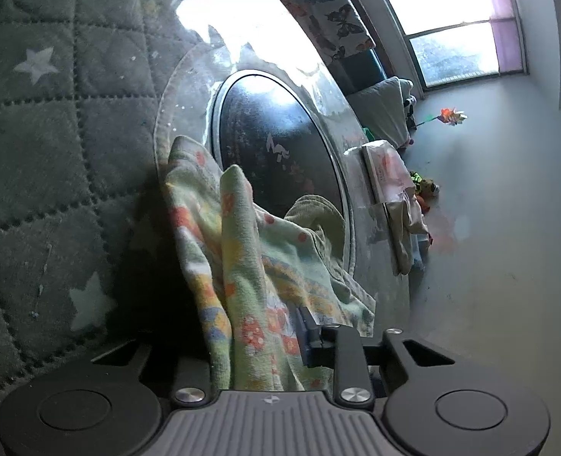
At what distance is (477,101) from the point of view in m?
2.059

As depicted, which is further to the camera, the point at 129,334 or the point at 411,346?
the point at 129,334

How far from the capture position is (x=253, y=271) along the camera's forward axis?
0.411 feet

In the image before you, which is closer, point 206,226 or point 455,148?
point 206,226

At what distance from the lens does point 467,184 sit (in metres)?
1.827

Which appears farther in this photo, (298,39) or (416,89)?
(416,89)

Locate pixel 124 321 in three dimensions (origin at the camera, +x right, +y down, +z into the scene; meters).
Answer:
(-0.069, 0.040, 0.108)

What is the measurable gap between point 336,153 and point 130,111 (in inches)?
12.59

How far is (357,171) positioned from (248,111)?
0.292m

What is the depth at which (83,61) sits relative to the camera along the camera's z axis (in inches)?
4.05

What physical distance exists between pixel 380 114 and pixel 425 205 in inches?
29.29

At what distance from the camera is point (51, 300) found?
81 millimetres

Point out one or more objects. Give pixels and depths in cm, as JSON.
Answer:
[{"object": "floral cloth", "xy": [241, 266], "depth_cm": 12.4}, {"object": "round dark inset", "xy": [271, 140], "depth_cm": 25.6}, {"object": "tissue pack", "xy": [386, 167], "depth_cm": 53.3}, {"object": "olive garment", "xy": [317, 213], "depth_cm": 25.4}]

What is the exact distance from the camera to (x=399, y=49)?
6.759 feet

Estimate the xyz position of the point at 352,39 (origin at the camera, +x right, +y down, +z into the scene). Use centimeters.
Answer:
(44.5, -116.4, 143.7)

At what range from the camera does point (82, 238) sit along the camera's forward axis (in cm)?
9.9

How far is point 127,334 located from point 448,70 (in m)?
3.234

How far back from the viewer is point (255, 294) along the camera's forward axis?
4.71 inches
